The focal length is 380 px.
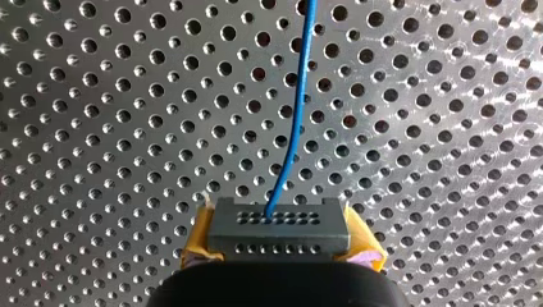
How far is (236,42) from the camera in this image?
223mm

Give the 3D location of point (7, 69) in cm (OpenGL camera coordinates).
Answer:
(-16.2, 5.8, -23.4)

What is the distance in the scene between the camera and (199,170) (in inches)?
10.29

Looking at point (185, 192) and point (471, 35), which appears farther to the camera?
point (185, 192)

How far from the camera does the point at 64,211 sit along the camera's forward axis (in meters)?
0.28

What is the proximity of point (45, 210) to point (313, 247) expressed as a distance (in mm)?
238

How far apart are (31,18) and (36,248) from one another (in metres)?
0.17

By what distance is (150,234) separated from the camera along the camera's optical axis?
0.922 ft

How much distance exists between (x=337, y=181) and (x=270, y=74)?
0.08 meters

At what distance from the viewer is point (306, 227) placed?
11.5 cm

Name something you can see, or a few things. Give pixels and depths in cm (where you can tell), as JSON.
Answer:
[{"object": "grey connector", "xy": [278, 230], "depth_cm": 11.3}, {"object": "blue cable", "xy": [295, 120]}]

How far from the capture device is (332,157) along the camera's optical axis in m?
0.25

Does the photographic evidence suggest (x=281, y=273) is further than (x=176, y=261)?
No

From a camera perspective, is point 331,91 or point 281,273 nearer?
point 281,273

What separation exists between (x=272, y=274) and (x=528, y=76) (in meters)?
0.22

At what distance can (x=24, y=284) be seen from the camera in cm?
30.4

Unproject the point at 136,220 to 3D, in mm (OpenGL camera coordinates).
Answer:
(-98, -40, -276)

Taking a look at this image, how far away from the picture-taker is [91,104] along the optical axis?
9.51 inches
